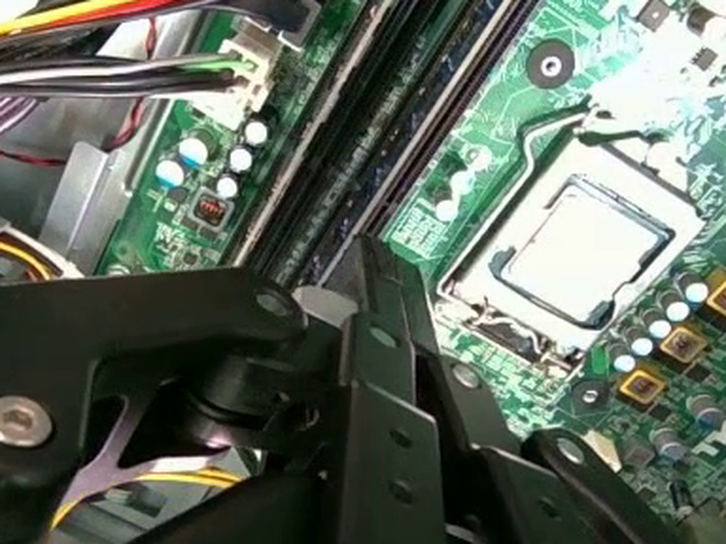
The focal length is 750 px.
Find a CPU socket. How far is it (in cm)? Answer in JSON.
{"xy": [583, 235], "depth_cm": 20.8}
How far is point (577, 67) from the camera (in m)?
0.190
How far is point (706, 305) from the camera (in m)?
0.220
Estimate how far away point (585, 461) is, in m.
0.124
